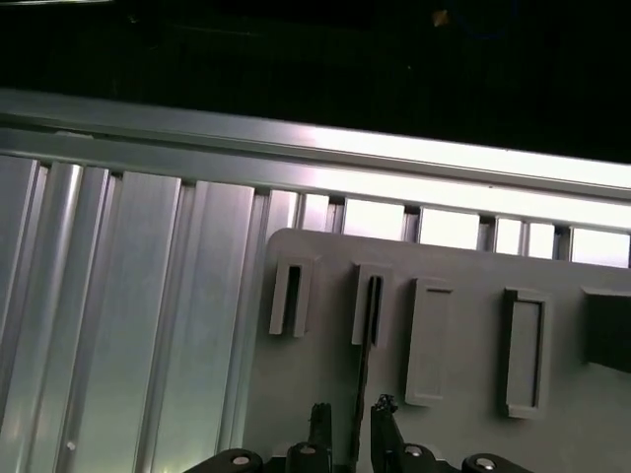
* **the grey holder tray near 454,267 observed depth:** 7.7 inches
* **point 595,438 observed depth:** 7.5 inches
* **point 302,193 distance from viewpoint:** 8.0 inches
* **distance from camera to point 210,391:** 7.7 inches
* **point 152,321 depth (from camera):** 7.8 inches
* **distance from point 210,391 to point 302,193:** 4.4 inches
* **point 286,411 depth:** 7.5 inches
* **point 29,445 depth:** 7.7 inches
